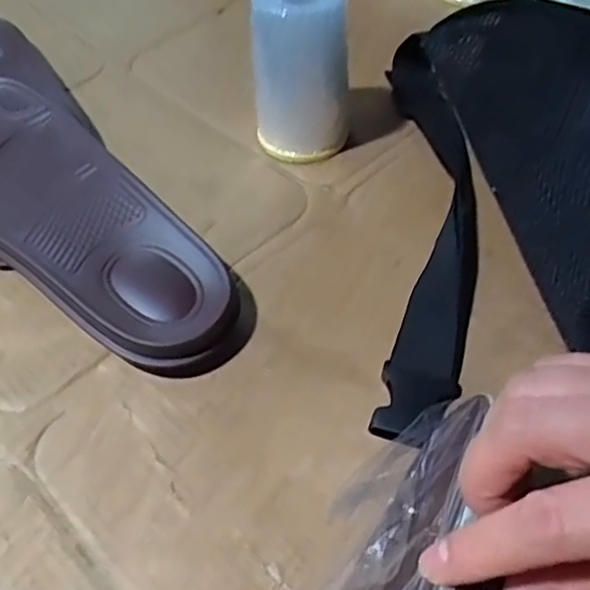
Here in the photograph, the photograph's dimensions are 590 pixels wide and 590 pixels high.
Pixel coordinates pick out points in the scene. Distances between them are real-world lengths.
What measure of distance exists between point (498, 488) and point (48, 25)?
1.823 feet

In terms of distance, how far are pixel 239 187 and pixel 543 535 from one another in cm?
30.3

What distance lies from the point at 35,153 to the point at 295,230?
17.7cm

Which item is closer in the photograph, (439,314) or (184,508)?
(184,508)

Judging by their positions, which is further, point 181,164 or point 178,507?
point 181,164

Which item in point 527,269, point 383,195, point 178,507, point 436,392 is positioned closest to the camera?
point 178,507

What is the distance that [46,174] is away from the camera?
0.401 meters

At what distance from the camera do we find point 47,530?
0.303m

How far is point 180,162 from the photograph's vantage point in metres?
0.447

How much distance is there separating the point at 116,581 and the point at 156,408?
0.085 metres

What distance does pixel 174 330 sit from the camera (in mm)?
342

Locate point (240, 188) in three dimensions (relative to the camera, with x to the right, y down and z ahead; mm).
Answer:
(-37, -72, 435)

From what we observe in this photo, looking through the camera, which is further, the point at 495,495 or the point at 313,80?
the point at 313,80

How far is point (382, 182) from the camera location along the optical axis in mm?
441

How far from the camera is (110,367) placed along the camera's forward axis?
0.353 meters

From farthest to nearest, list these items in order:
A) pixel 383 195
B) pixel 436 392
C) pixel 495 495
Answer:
pixel 383 195
pixel 436 392
pixel 495 495

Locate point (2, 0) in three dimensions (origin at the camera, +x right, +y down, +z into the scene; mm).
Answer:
(-277, -279, 597)

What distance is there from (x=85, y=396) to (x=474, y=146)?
28.7cm

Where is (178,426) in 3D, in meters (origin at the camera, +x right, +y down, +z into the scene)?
(-0.060, 0.067, 0.336)

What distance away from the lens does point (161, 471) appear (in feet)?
1.063

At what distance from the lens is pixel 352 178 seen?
44.8cm

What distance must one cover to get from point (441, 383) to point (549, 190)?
121 mm

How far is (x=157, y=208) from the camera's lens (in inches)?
15.15
